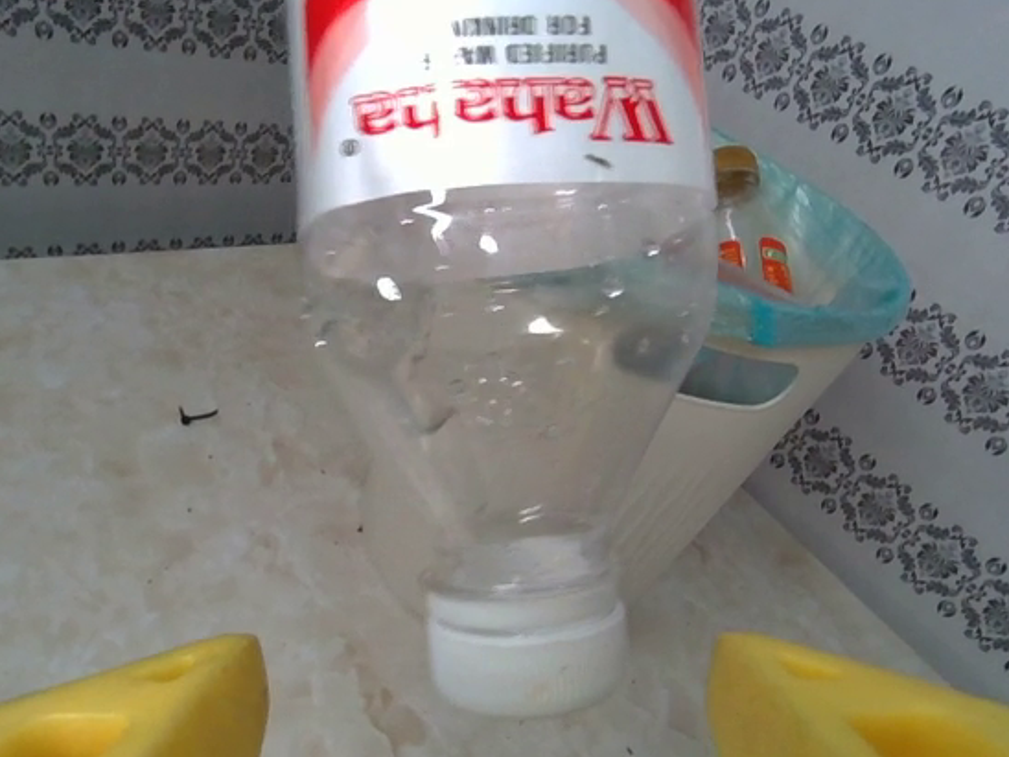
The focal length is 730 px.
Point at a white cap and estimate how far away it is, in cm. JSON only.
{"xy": [542, 656], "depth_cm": 9.9}
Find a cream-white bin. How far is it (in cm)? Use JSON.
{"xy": [709, 444], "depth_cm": 34.6}
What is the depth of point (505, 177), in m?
0.088
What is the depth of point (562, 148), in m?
0.088
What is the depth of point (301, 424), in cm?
58.3
